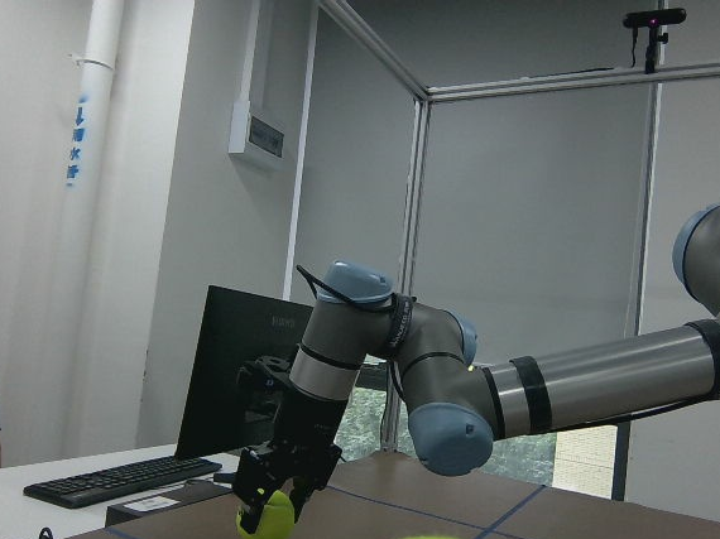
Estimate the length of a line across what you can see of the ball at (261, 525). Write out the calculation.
Real size ≈ 6.4 cm
Opposite edges: (241, 536), (293, 510)
Apparent size = √((293 - 241)² + (536 - 510)²) = 58 px
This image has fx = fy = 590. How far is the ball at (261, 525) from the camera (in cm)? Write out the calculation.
Distance from the camera = focal length · real size / apparent size = 590 · 6.4 / 58 = 65.1 cm
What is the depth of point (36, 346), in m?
2.52
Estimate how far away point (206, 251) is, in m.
2.61
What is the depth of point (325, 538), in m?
0.82
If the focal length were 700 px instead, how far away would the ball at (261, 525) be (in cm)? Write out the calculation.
Distance from the camera = focal length · real size / apparent size = 700 · 6.4 / 58 = 77.2 cm
